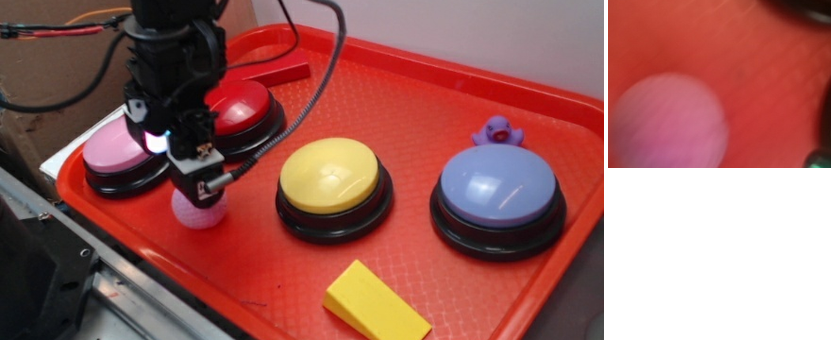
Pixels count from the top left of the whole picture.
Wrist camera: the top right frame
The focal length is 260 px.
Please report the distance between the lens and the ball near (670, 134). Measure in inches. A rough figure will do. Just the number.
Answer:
4
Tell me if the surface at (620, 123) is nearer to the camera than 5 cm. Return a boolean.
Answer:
false
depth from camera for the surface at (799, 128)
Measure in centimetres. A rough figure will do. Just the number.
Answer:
12
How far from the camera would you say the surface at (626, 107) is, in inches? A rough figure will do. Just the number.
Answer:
4
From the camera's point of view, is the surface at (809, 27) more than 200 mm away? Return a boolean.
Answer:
false
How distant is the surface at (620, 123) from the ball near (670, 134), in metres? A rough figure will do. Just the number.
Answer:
0.02
